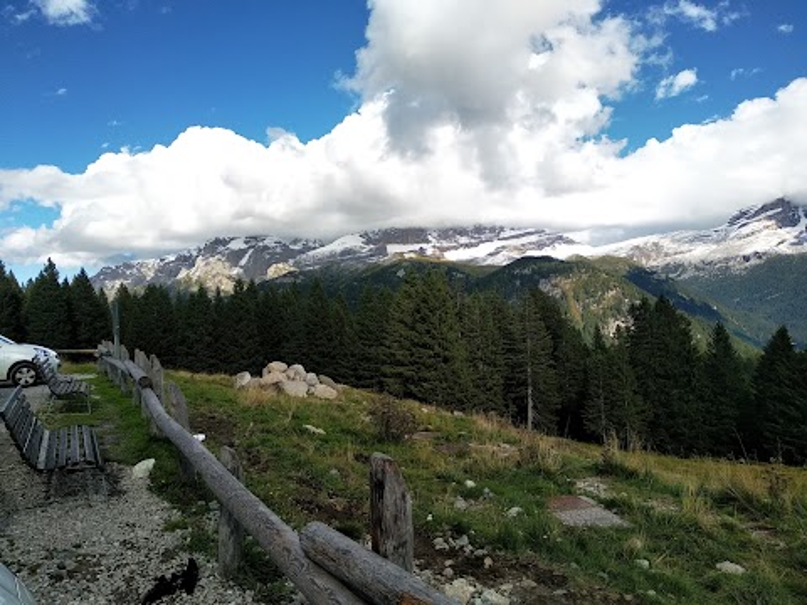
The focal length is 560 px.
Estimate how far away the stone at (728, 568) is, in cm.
652.9
